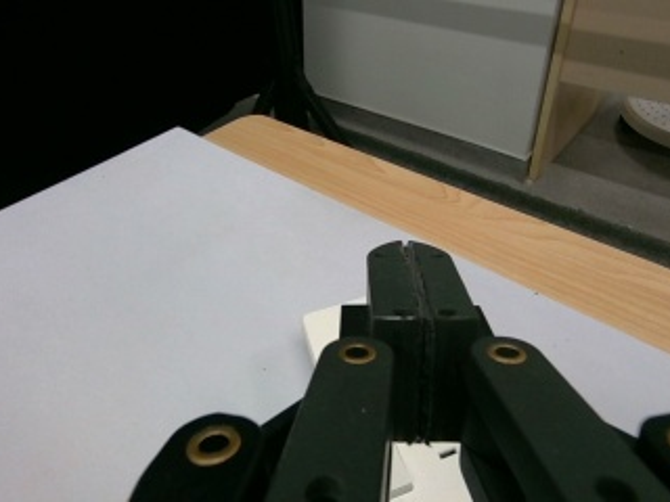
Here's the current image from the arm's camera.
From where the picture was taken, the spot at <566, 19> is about 109.1 cm away.
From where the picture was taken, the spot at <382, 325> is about 8.2 cm away.
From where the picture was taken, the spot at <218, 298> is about 30.7 cm away.
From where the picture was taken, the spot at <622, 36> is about 104.6 cm away.
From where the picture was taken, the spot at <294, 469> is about 5.1 cm away.
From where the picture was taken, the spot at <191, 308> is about 30.2 cm away.
